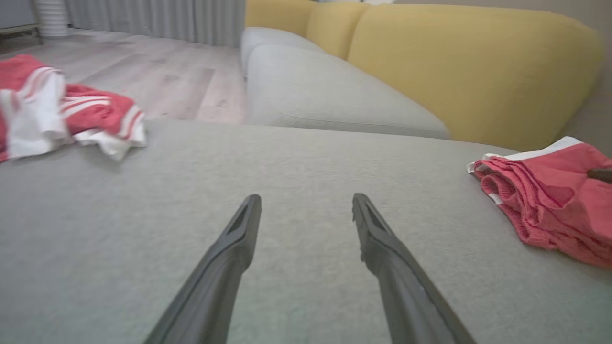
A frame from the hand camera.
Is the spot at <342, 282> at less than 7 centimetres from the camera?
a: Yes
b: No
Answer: b: No
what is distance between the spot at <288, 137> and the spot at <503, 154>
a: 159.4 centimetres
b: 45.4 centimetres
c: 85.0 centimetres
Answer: b: 45.4 centimetres
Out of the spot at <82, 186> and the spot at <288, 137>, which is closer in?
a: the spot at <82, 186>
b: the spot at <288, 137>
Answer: a: the spot at <82, 186>
